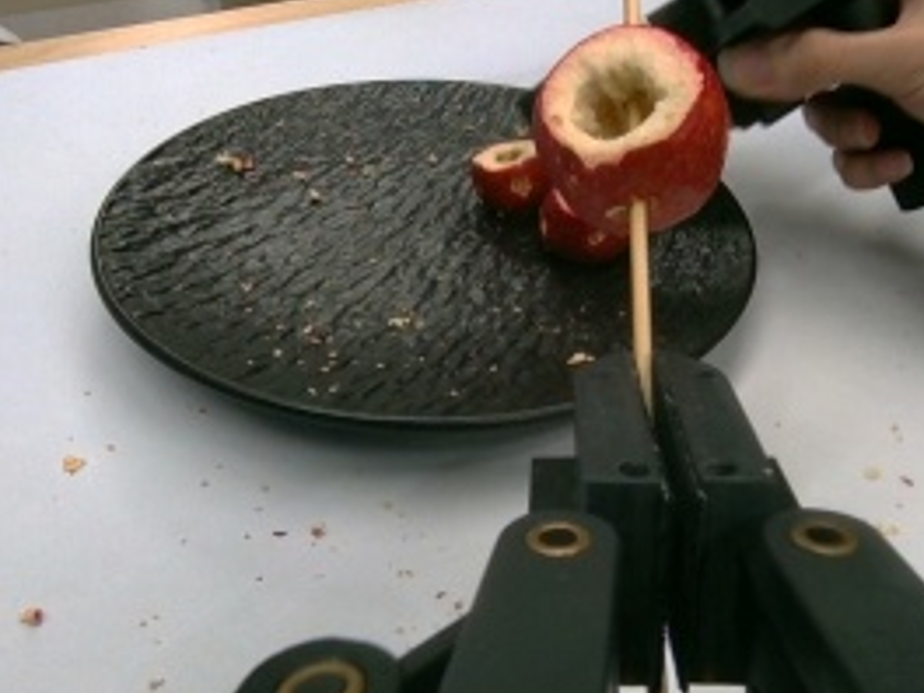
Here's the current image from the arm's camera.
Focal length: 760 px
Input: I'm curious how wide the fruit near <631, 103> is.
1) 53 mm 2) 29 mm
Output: 2
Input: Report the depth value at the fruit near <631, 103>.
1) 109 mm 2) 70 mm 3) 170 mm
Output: 1
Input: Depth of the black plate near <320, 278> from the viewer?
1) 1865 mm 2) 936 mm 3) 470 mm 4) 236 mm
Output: 4
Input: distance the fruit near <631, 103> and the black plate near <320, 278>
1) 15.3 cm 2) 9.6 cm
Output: 1
